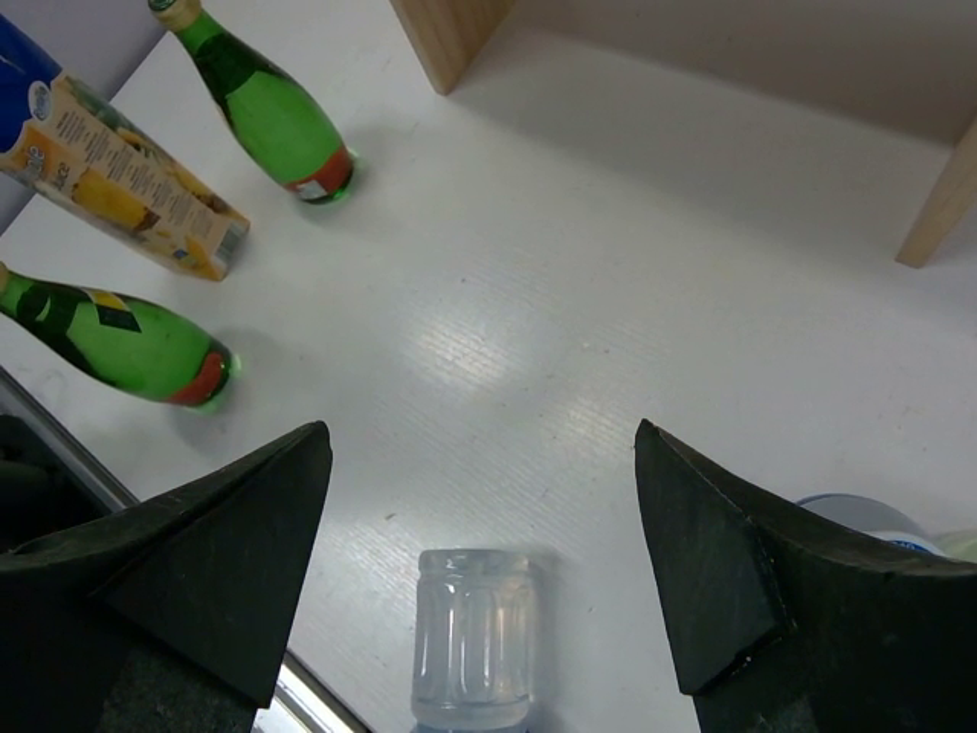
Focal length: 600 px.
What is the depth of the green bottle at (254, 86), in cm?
43.1
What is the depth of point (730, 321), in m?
0.395
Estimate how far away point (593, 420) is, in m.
0.398
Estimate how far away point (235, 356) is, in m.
0.493
